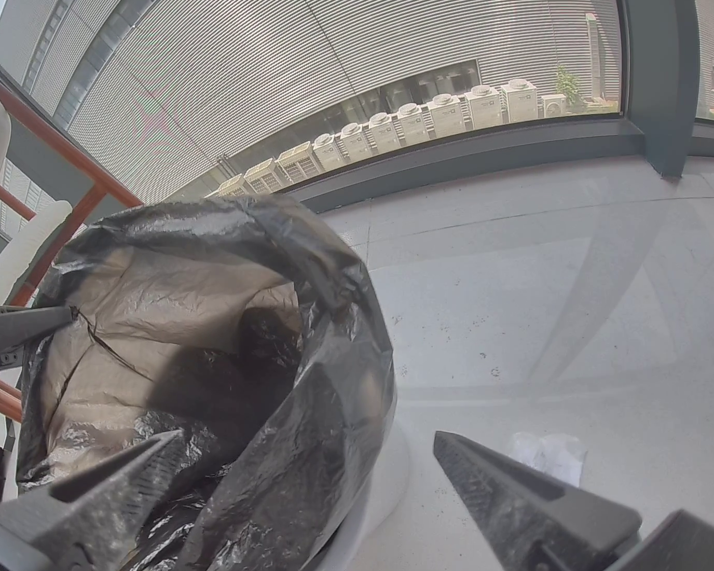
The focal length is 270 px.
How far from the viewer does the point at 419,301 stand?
0.430m

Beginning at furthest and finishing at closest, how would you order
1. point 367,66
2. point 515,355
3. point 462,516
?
point 367,66 → point 515,355 → point 462,516

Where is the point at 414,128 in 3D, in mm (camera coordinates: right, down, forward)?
(131, -335, 544)

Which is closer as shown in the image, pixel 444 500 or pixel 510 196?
pixel 444 500

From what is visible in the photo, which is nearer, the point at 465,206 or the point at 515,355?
the point at 515,355

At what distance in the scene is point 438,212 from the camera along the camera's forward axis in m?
0.518

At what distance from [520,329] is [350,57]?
1.793 feet

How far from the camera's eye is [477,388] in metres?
0.325

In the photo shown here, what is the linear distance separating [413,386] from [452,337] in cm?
8.8

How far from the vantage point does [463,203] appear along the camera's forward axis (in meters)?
0.509

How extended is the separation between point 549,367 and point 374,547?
31.2 cm

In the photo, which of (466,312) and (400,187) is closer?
(466,312)

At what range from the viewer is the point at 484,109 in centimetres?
48.8

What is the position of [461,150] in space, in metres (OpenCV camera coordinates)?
(0.216, -0.270, 0.512)

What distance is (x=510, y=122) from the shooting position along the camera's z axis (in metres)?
0.495

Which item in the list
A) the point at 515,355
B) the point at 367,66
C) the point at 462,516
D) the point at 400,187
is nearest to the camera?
the point at 462,516

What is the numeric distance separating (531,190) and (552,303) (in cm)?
23.6

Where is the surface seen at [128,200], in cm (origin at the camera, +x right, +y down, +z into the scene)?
(-39.7, -16.1, 36.5)

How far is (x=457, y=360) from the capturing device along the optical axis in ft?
1.169

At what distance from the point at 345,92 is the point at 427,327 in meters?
0.478

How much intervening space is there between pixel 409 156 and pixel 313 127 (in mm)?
221

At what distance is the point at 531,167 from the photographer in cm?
48.9

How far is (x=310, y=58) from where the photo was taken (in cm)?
43.7
